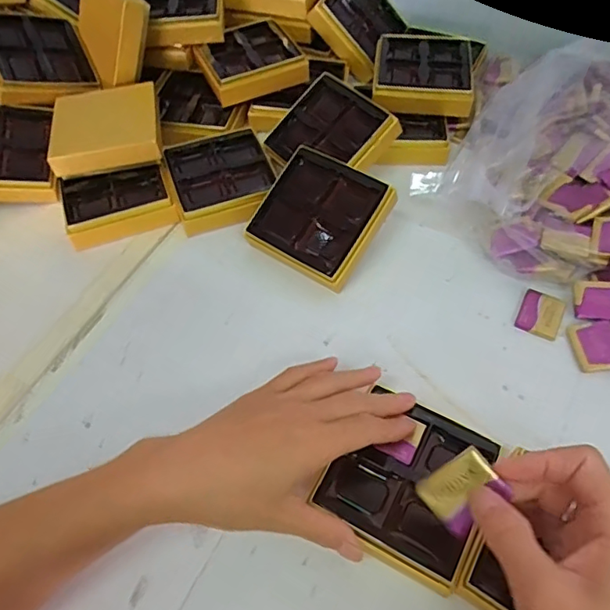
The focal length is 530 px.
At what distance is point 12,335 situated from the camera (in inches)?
16.92

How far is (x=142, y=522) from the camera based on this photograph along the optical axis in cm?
27.3

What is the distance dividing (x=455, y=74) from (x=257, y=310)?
323 millimetres

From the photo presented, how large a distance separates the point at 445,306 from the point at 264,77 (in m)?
0.307

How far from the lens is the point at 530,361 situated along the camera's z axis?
16.17 inches

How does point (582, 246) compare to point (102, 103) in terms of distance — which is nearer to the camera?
point (582, 246)

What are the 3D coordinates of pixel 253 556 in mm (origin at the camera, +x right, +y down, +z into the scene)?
(-33, 160, 338)

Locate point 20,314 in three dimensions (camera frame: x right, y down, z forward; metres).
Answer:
(-0.239, 0.008, 0.445)

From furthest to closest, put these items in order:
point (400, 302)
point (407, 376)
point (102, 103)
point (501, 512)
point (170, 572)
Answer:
point (102, 103), point (400, 302), point (407, 376), point (170, 572), point (501, 512)

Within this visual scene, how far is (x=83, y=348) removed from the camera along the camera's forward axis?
42.9 centimetres

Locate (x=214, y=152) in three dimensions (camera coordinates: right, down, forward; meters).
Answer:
(-0.090, -0.151, 0.525)

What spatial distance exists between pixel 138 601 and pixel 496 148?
1.408 feet

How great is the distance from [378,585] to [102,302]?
1.016 ft

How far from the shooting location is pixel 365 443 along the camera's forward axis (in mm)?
319

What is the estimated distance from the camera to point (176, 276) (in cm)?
46.8

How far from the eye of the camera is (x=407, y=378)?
41.0cm

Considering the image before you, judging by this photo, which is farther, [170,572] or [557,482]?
[170,572]

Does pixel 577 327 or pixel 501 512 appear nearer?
pixel 501 512

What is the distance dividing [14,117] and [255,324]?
0.333m

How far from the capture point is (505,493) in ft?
0.893

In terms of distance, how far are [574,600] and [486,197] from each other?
11.86 inches

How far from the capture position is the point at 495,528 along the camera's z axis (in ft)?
0.825

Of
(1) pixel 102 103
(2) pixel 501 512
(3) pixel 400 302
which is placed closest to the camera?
(2) pixel 501 512
